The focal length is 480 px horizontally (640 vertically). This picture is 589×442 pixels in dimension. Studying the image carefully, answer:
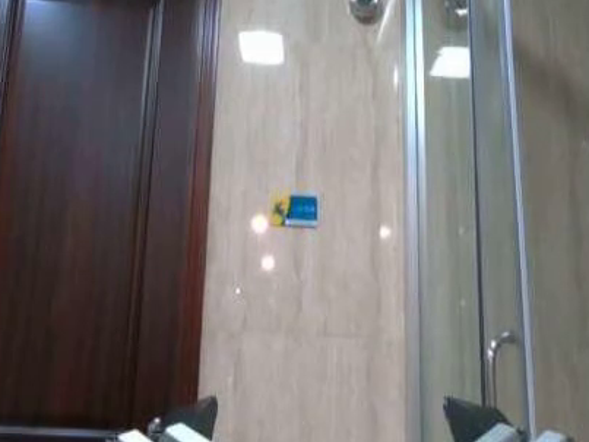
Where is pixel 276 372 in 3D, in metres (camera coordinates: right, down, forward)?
(-0.042, 0.270, 1.123)

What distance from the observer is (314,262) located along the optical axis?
1.186 m

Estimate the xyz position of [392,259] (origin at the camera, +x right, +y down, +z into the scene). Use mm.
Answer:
(248, 73, 1200)

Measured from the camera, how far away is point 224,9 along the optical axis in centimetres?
132.6

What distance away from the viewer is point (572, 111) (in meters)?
1.329

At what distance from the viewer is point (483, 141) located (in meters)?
0.848

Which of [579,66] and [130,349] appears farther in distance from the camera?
[579,66]

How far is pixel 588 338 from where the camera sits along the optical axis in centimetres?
117.0

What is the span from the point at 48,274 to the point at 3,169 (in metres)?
0.260

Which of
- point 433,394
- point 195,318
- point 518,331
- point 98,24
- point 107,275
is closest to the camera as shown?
point 518,331

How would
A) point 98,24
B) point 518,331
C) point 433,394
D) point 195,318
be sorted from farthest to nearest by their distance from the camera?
1. point 98,24
2. point 195,318
3. point 433,394
4. point 518,331

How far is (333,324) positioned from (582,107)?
855 mm

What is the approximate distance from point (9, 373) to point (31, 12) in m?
0.766

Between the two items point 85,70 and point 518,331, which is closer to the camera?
point 518,331

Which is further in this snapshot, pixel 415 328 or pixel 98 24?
pixel 98 24

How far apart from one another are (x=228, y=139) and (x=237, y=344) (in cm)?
39.5

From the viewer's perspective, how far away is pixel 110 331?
4.012 ft

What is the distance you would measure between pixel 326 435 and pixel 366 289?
0.282 metres

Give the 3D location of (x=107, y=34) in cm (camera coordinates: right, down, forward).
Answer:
(-53.8, -40.1, 140.0)

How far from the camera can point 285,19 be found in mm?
1326

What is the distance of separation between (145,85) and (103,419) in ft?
2.250

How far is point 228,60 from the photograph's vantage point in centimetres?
129.3

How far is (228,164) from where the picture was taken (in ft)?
4.033
